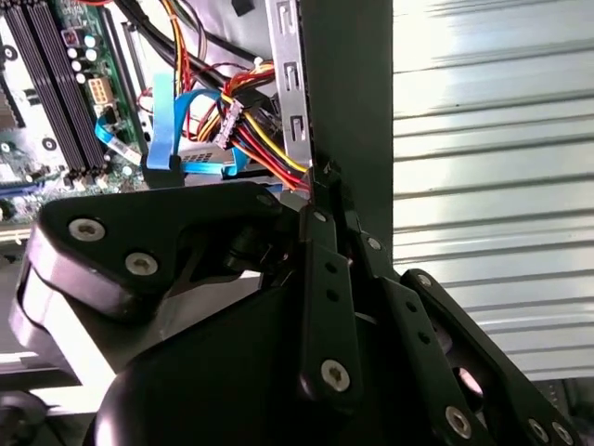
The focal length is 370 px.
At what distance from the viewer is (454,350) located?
0.104 metres

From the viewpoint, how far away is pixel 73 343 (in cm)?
7.0

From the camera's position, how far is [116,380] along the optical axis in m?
0.058

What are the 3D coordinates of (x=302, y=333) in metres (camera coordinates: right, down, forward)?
(0.001, 0.022, 0.071)

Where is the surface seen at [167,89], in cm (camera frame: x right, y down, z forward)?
(-4.7, -4.8, 13.3)

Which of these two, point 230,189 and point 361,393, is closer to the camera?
point 361,393

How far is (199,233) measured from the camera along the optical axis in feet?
0.314

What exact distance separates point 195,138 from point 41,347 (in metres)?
0.221

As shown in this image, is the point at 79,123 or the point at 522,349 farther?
the point at 522,349

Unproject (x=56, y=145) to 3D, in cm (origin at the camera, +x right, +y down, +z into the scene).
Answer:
(-21.6, -6.8, 32.8)

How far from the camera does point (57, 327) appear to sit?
0.240 ft

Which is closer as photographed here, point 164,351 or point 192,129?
point 164,351

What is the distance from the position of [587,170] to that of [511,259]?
0.376 ft

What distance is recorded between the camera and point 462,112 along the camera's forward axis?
331mm

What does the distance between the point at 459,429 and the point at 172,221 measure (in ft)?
0.241

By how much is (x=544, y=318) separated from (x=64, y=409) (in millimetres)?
655

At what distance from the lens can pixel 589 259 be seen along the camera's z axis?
404mm

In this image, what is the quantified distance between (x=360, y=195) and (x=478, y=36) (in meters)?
0.219

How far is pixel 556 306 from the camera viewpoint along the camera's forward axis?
0.435 m

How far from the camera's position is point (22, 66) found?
29.8cm

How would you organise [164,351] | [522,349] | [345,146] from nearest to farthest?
[164,351] → [345,146] → [522,349]

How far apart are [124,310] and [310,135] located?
12.0cm

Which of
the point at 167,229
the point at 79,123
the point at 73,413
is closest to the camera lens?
the point at 167,229
